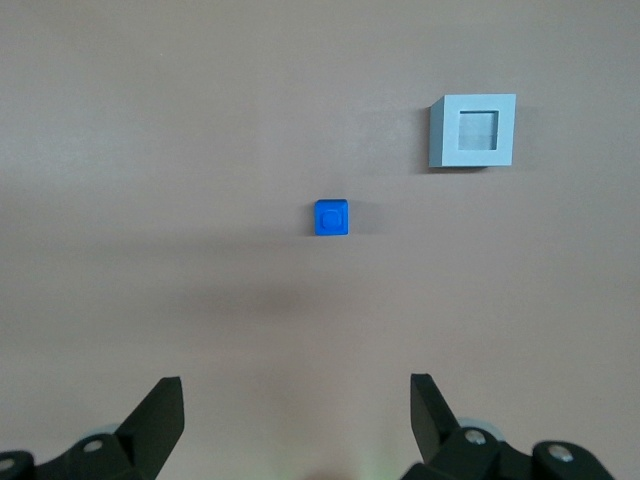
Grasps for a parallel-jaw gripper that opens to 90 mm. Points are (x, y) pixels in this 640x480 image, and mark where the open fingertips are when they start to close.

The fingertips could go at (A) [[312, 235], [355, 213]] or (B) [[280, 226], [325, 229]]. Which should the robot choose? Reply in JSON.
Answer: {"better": "A", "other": "finger_hits_object"}

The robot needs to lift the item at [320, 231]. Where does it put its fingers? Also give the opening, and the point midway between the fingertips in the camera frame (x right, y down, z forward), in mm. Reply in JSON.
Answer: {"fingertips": [[309, 217], [355, 217]], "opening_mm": 66, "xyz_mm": [11, -33, 552]}

